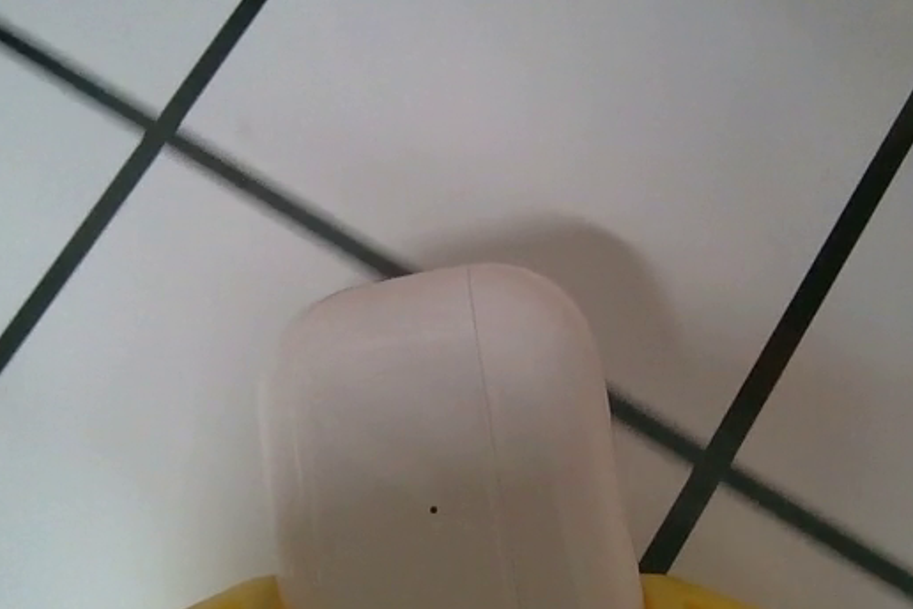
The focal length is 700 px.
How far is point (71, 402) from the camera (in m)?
0.103
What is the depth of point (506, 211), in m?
0.104
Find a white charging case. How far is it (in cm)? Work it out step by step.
Location: (460, 579)
Endpoints: (281, 549), (617, 490)
Span in the image = √((617 − 281)² + (549 − 490)²) = 341 px
True span ≈ 4.0 cm
Depth = focal length × true span / span in the image = 700 × 4.0 / 341 = 8.2 cm
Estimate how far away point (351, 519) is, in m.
0.079
